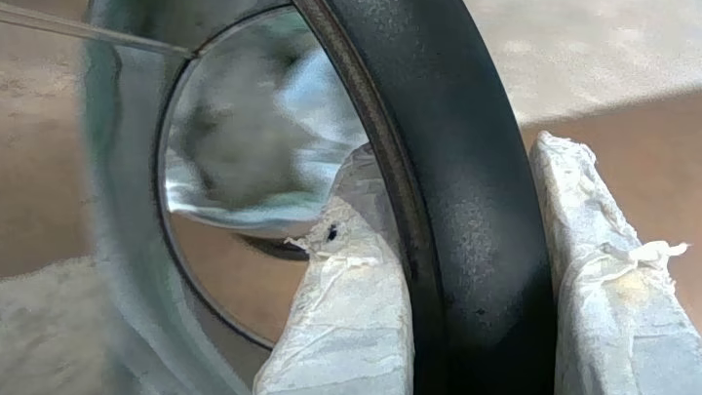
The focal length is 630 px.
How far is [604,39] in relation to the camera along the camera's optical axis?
0.836 metres

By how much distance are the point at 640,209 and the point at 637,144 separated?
0.088 meters

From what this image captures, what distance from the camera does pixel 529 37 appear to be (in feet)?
2.767

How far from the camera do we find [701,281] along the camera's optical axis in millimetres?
773

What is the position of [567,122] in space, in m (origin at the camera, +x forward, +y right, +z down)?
(0.815, 0.290, -0.100)

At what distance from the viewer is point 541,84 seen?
0.830 metres

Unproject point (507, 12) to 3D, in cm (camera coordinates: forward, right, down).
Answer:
(85.3, 21.8, -25.7)

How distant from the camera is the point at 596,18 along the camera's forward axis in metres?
0.843

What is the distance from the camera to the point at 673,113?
81.2cm

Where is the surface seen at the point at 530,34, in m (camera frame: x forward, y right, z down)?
(0.845, 0.248, -0.224)

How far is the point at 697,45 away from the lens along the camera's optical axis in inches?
32.53

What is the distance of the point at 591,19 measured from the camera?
0.842 m

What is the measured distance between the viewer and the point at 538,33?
844 millimetres
